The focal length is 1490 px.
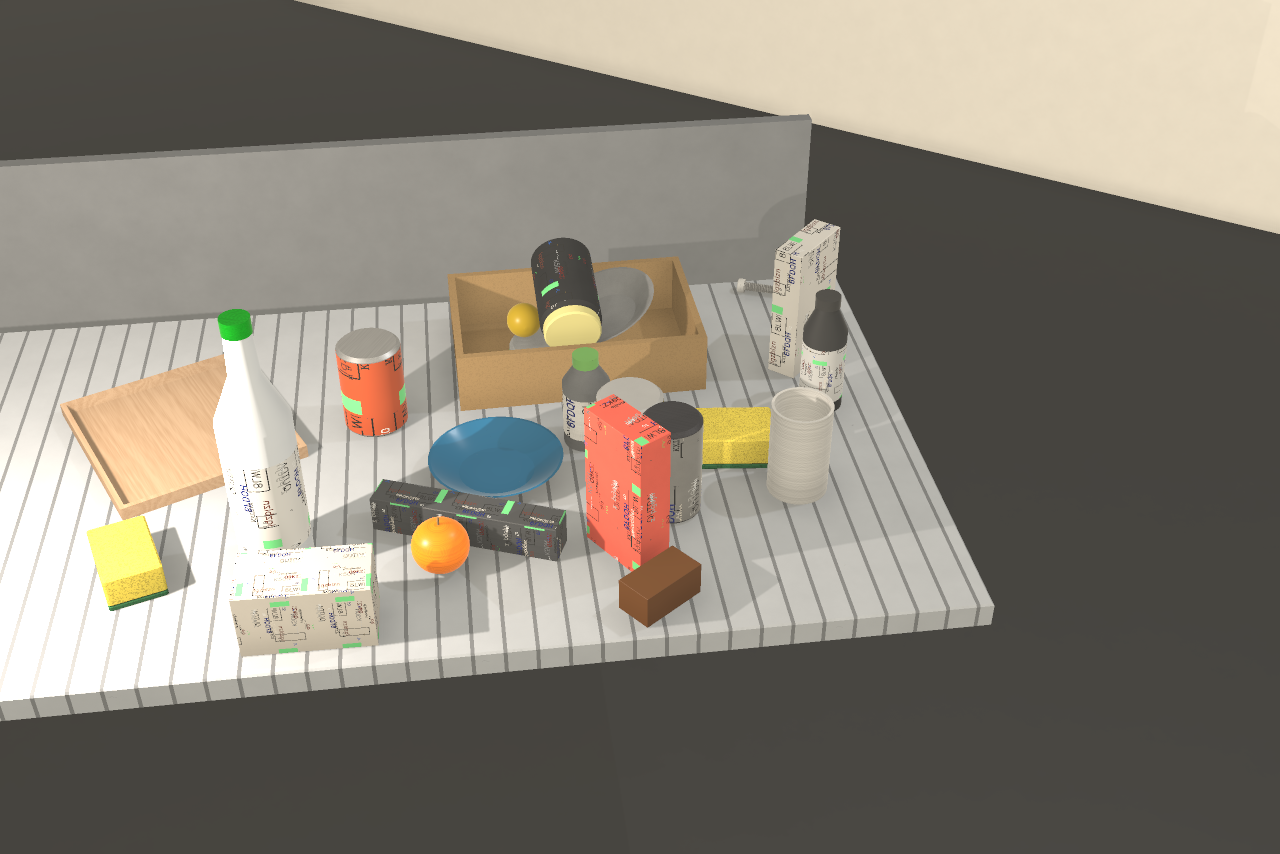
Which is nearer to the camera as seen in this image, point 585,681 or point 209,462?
point 209,462

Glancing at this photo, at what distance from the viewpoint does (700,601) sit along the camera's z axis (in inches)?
59.78

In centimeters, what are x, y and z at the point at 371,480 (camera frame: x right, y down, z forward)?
(-30.3, 6.0, 168.1)

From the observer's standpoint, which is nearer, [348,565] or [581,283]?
[348,565]

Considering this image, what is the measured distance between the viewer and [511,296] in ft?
6.334

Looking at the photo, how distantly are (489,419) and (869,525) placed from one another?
1.496 ft

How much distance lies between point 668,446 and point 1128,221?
259.1cm

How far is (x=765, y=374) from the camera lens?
1.855 m

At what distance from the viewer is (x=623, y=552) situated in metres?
1.552

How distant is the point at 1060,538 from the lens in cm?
272.2

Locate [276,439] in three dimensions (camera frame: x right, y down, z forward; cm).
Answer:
(-35.2, 1.2, 144.3)

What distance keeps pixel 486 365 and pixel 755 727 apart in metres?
0.882

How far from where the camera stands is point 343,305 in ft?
7.318

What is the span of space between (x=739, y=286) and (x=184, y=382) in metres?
0.728

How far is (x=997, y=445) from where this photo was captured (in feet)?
9.690

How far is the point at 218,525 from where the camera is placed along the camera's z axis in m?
1.617

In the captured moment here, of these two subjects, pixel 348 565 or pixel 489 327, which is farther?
pixel 489 327
